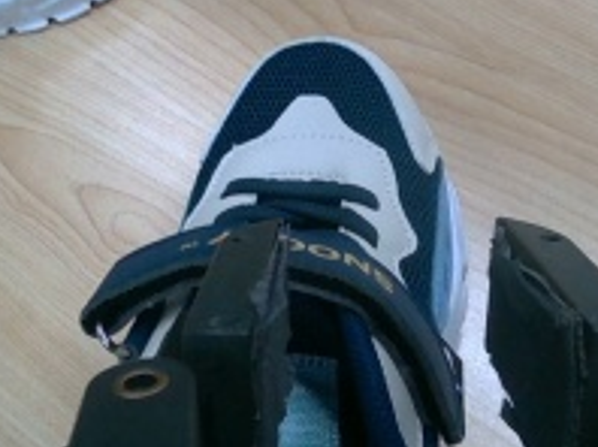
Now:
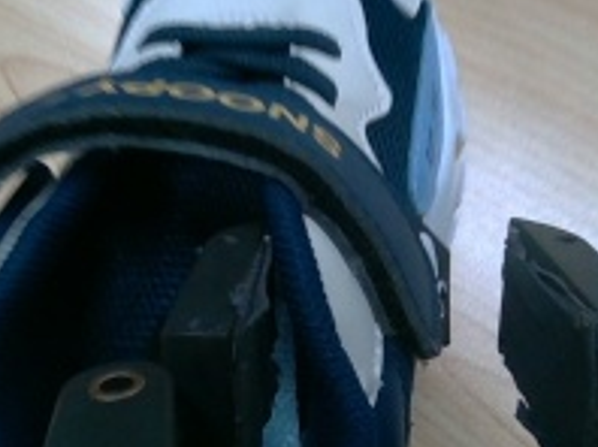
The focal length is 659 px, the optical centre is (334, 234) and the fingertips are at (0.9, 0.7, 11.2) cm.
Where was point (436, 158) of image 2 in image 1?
[449, 286]
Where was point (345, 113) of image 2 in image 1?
[385, 253]
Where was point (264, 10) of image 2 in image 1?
[318, 170]
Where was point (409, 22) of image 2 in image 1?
[428, 178]
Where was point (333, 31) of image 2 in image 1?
[372, 187]
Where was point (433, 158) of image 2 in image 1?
[447, 287]
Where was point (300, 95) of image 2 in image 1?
[353, 240]
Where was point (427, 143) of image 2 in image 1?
[443, 275]
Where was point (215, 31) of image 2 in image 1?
[280, 183]
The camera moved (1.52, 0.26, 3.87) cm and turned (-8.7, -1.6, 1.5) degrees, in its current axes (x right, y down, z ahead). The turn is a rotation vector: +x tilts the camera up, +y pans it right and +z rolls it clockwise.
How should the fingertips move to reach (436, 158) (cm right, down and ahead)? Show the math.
In image 1: (449, 286)
Lens distortion: small
With the camera's turn undone = (449, 286) rotated by (8.7, 1.6, -1.5) degrees = (468, 182)
Shift in x = 468 - 436 = 32 px
Pixels from centre = 468 - 334 = 134 px
Depth = (focal length · move right - pixels from centre · move ahead) / shift = (659 · 1.52 - 134 · 3.87) / 32 = (1001.68 - 518.58) / 32 = 483.1 / 32 = 15.1 cm
Right of the camera = (x - centre x) · depth / focal length = (436 - 334) · 15.1 / 659 = 2.3 cm
Down from the camera = (y - centre y) · depth / focal length = (158 - 234) · 15.1 / 659 = -1.7 cm
From the fingertips = (right, down, depth) - fingertips = (2.3, -1.7, 15.1) - (0.9, 0.7, 11.2) = (1.4, -2.4, 3.9) cm
Is that point where the fingertips would close? no
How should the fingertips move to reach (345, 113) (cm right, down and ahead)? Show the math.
In image 1: (385, 253)
Lens distortion: small
With the camera's turn undone = (385, 253) rotated by (8.7, 1.6, -1.5) degrees = (403, 151)
Shift in x = 403 - 345 = 58 px
Pixels from centre = 403 - 334 = 69 px
Depth = (focal length · move right - pixels from centre · move ahead) / shift = (659 · 1.52 - 69 · 3.87) / 58 = (1001.68 - 267.03) / 58 = 734.65 / 58 = 12.7 cm
Right of the camera = (x - centre x) · depth / focal length = (345 - 334) · 12.7 / 659 = 0.2 cm
Down from the camera = (y - centre y) · depth / focal length = (113 - 234) · 12.7 / 659 = -2.3 cm
From the fingertips = (right, down, depth) - fingertips = (0.2, -2.3, 12.7) - (0.9, 0.7, 11.2) = (-0.7, -3.0, 1.5) cm
Is that point where the fingertips would close? no
